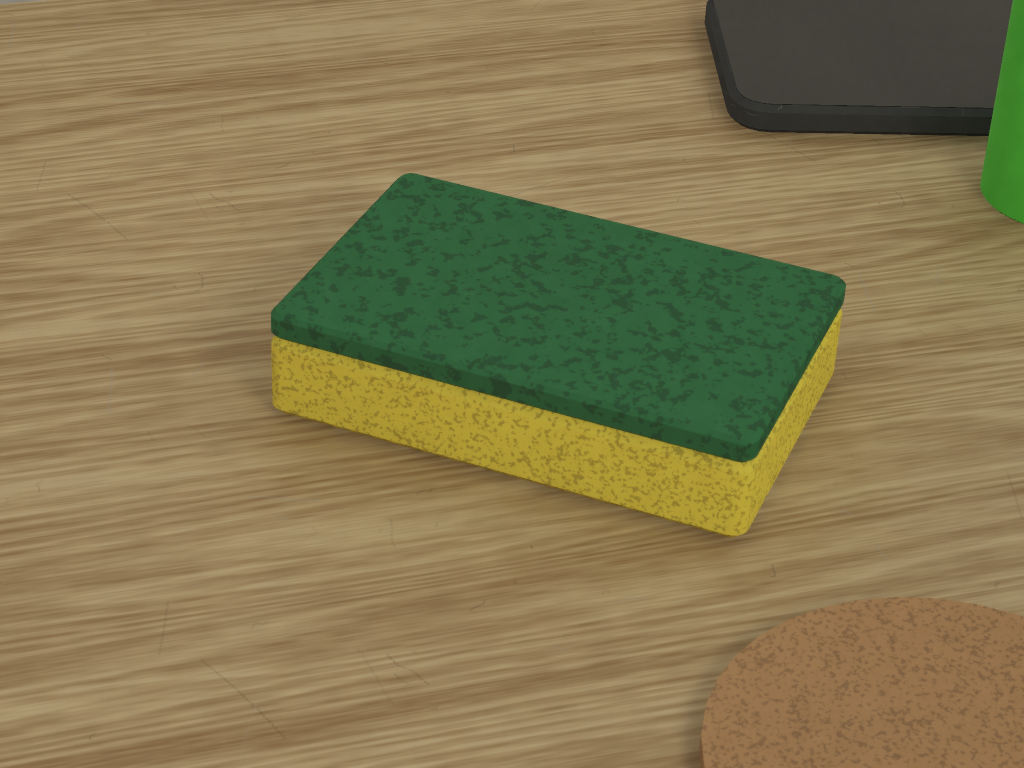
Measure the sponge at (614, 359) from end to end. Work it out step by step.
True span: about 11.2 cm
Edge pixels: (307, 273), (810, 414)
Span in the image = sqrt((810 - 307)^2 + (414 - 273)^2) = 522 px
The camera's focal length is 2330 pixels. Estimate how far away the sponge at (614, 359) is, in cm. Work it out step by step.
Depth = focal length * true span / span in the image = 2330 * 11.2 / 522 = 50.0 cm
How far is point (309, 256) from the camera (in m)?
0.558
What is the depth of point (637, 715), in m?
0.429
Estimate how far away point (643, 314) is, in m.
0.495
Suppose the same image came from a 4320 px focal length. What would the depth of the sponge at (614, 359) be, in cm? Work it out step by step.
Depth = focal length * true span / span in the image = 4320 * 11.2 / 522 = 92.7 cm
